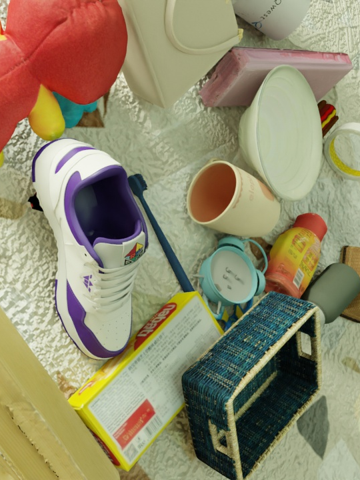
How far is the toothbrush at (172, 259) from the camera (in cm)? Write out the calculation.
Opposite edges: (133, 175), (191, 291)
Real size parallel to the image plane ≈ 15.9 cm
Apparent size = √((191 − 133)² + (291 − 175)²) = 130 px
Focal length ≈ 610 px
Distance from the camera = focal length × real size / apparent size = 610 × 15.9 / 130 = 74.6 cm
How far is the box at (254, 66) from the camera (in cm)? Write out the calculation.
Opposite edges: (210, 77), (349, 71)
Real size parallel to the image plane ≈ 19.6 cm
Apparent size = √((349 − 210)² + (77 − 71)²) = 139 px
Distance from the camera = focal length × real size / apparent size = 610 × 19.6 / 139 = 86.0 cm
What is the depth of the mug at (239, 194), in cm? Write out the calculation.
Opposite edges: (190, 184), (279, 219)
Real size parallel to the image plane ≈ 12.4 cm
Apparent size = √((279 − 190)² + (219 − 184)²) = 96 px
Distance from the camera = focal length × real size / apparent size = 610 × 12.4 / 96 = 78.8 cm
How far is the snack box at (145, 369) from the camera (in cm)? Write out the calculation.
Opposite edges: (96, 437), (215, 319)
Real size parallel to the image plane ≈ 19.1 cm
Apparent size = √((215 − 96)² + (437 − 319)²) = 168 px
Distance from the camera = focal length × real size / apparent size = 610 × 19.1 / 168 = 69.4 cm
